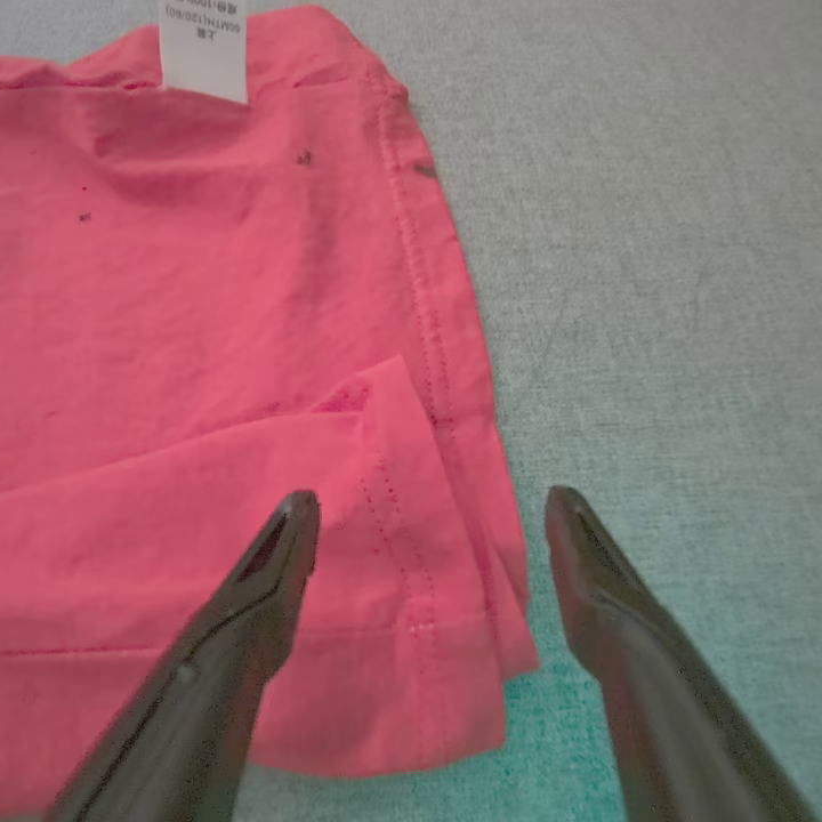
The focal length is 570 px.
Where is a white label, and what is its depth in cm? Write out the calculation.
Location: (204, 47)
Edges: (160, 51), (246, 51)
Apparent size = 246 − 160 = 86 px
True size ≈ 2.5 cm
Depth = focal length × true size / apparent size = 570 × 2.5 / 86 = 16.6 cm
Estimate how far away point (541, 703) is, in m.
0.124
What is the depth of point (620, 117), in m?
0.202
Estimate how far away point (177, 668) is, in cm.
6.9
